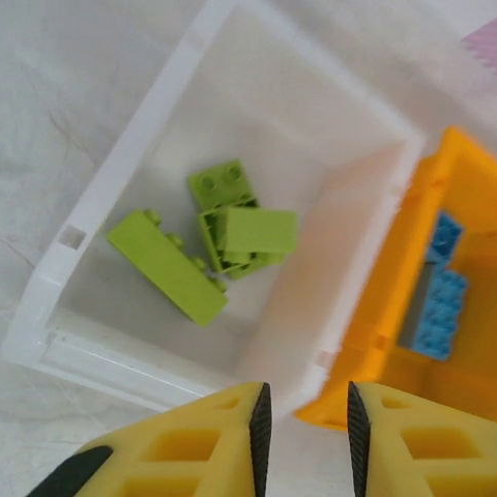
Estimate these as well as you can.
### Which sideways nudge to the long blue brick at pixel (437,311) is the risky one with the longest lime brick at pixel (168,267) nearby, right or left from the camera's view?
left

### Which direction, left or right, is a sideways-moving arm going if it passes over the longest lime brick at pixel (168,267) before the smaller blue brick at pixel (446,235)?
right

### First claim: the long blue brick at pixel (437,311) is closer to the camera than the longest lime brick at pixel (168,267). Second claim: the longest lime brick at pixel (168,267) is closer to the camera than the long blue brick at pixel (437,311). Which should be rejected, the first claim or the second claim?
the first claim

